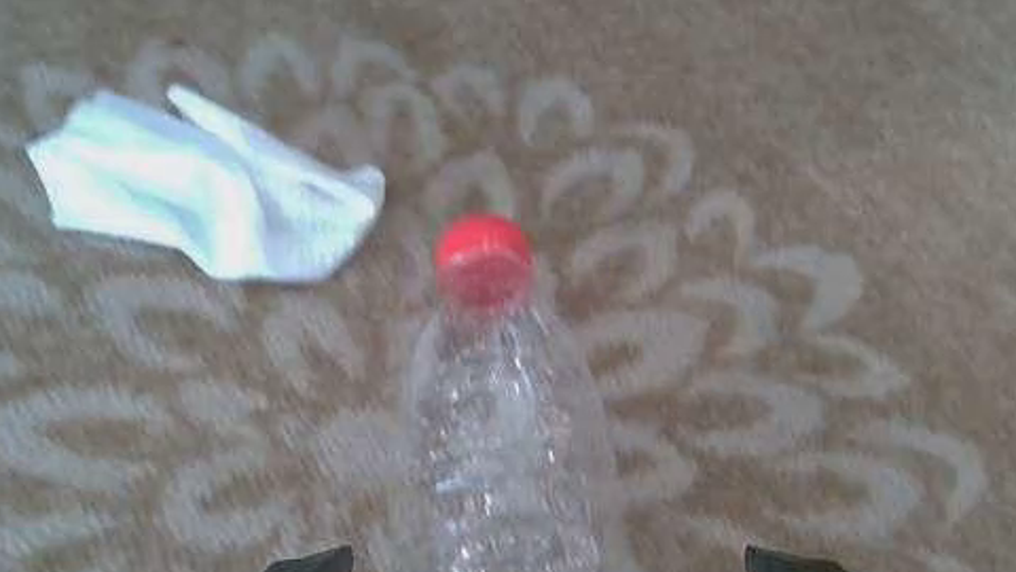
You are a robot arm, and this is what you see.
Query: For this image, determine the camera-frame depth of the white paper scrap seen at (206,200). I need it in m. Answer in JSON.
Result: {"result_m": 0.283}
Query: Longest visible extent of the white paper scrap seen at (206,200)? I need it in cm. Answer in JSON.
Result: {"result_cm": 11.4}
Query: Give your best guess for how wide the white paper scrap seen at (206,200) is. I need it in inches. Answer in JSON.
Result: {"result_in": 2.2}
